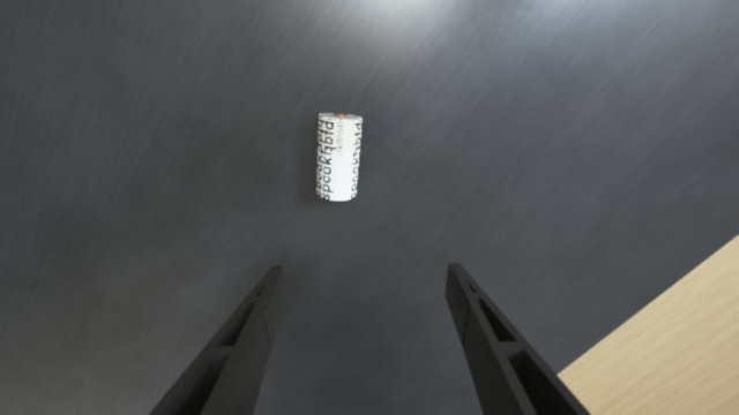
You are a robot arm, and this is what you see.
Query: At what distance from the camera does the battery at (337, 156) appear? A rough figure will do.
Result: 188 millimetres
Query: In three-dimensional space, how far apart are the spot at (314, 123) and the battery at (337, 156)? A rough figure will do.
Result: 33 millimetres
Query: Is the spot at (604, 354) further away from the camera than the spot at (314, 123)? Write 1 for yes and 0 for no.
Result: 1
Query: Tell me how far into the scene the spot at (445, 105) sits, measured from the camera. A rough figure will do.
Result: 205 millimetres
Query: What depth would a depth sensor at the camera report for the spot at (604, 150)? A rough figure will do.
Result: 225 millimetres
